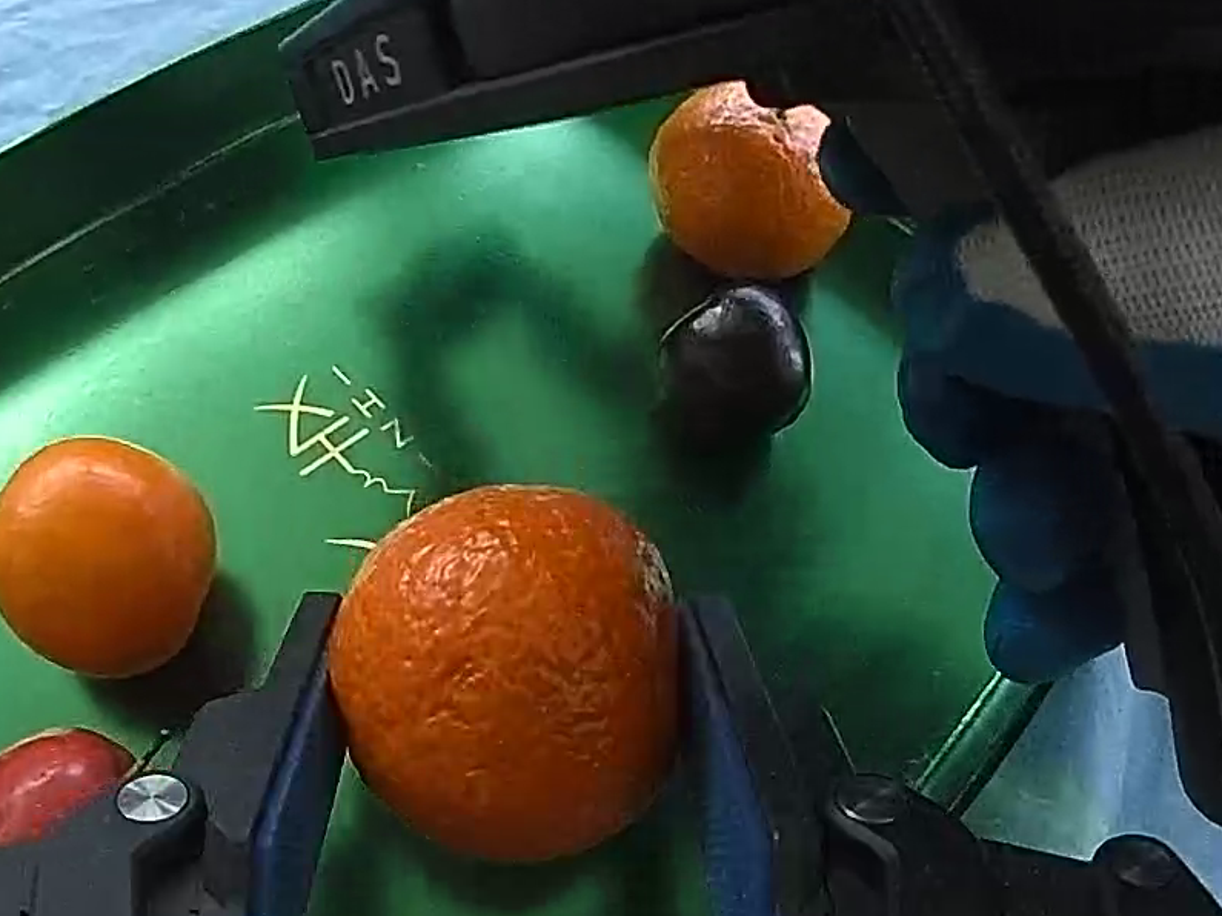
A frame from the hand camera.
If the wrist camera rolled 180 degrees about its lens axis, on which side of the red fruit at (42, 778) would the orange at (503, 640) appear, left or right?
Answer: Left
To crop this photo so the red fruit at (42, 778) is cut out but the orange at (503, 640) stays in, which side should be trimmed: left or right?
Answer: Left
